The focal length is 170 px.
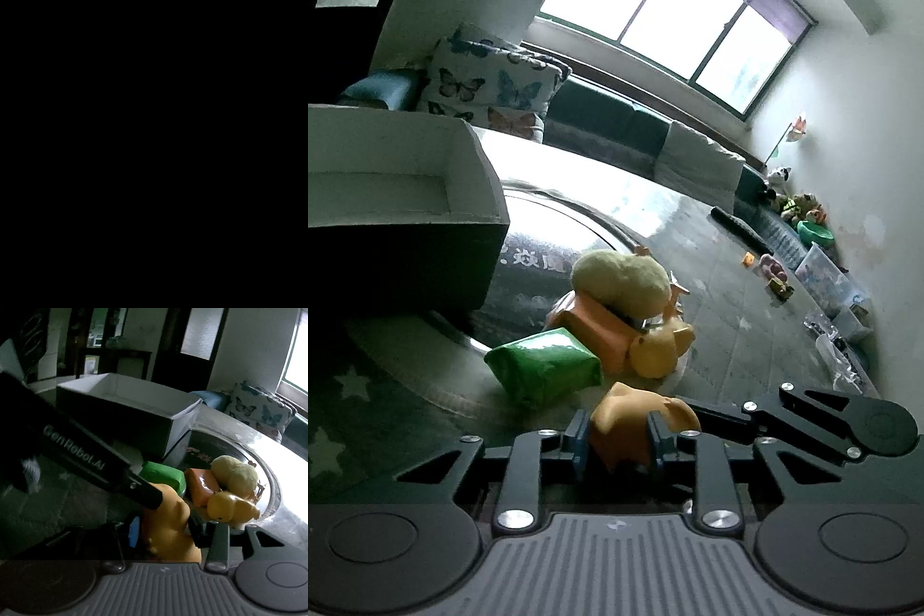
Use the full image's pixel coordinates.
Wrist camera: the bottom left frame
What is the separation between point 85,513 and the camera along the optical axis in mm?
180

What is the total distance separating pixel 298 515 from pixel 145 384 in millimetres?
454

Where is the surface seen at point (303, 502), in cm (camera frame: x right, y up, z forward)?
(30.5, -7.9, 25.9)

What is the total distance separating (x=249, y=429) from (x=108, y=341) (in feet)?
8.459

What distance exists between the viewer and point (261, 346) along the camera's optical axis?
133.4 centimetres

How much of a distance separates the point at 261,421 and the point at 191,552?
1578 millimetres

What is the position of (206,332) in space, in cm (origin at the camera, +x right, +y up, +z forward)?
(69.5, 183.0, 190.6)

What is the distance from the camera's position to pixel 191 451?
330 mm

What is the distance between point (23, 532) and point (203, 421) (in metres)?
0.465

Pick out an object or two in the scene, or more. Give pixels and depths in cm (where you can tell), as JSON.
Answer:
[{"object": "white open box", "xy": [127, 403]}, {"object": "yellow duck", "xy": [228, 506], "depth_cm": 18.4}]

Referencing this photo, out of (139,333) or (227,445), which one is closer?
(227,445)

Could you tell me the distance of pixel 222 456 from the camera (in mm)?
253

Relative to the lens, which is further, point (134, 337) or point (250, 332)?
point (134, 337)

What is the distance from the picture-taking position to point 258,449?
1.334 feet

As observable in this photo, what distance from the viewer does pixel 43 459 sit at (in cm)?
23.4

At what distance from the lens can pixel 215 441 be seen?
0.388 metres

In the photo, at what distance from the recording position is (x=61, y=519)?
16.6 cm

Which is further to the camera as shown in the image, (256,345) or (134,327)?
(134,327)
